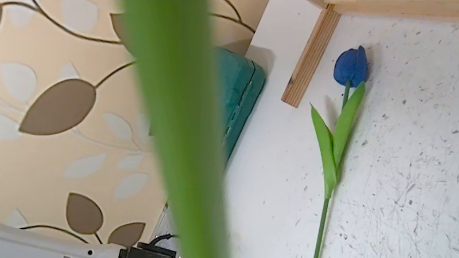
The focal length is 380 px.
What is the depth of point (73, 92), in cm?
72.2
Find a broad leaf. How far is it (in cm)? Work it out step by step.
Pixel: (318, 121)
Edges: (320, 115), (333, 190)
Apparent span = √((333 - 320)² + (190 - 115)²) = 76 px
Real span ≈ 8.2 cm
Distance = focal length × real span / apparent span = 380 × 8.2 / 76 = 41.0 cm
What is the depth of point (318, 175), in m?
0.447
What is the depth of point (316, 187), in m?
0.443
